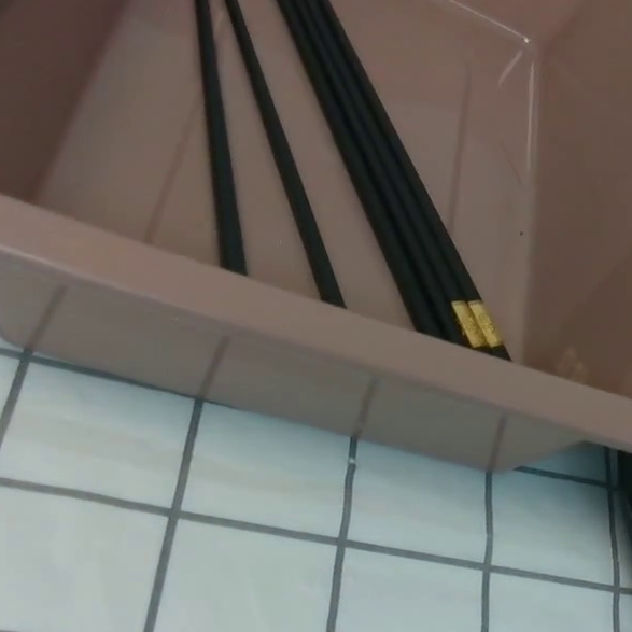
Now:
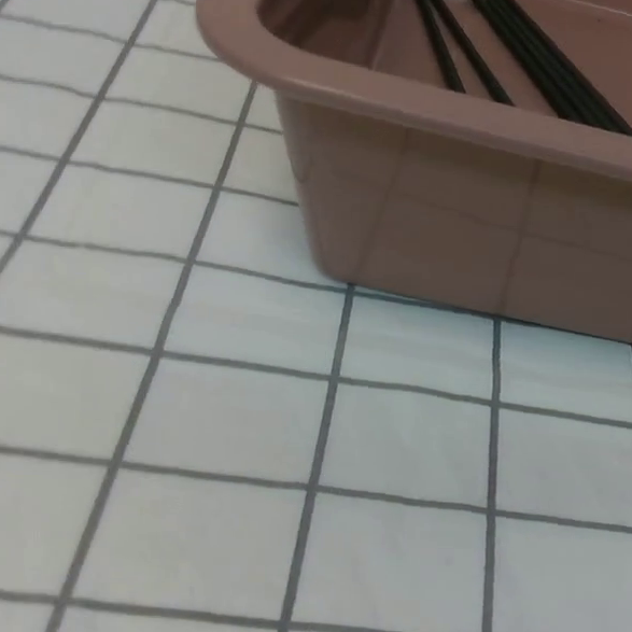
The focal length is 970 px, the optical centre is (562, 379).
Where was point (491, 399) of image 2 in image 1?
[171, 508]
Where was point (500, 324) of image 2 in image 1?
[201, 406]
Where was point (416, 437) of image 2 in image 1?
[72, 557]
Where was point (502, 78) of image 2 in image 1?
[273, 69]
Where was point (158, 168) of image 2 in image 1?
out of view
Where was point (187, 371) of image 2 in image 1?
out of view
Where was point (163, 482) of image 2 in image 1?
out of view
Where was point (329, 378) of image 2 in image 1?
out of view
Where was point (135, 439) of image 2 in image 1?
out of view
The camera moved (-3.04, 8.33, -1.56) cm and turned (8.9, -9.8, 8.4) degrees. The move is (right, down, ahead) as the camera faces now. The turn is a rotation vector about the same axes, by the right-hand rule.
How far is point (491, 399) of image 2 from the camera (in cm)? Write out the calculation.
In image 1: (171, 508)
Lens distortion: small
Without the rotation = (171, 508) rotated by (-8.9, 9.8, -8.4) degrees = (375, 699)
Disparity in y = 699 - 399 = 300 px
Pixels from centre = 699 - 379 = 320 px
Depth = (focal length × move down - pixels from centre × move ahead) / disparity = (970 × 8.33 - 320 × (-1.56)) / 300 = (8080.1 - (-499.2)) / 300 = 8579.3 / 300 = 28.6 cm
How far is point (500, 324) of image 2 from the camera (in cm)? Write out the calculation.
In image 1: (201, 406)
Lens distortion: small
Without the rotation = (201, 406) rotated by (-8.9, 9.8, -8.4) degrees = (393, 593)
Disparity in y = 593 - 324 = 269 px
Pixels from centre = 593 - 379 = 214 px
Depth = (focal length × move down - pixels from centre × move ahead) / disparity = (970 × 8.33 - 214 × (-1.56)) / 269 = (8080.1 - (-333.84)) / 269 = 8413.94 / 269 = 31.3 cm
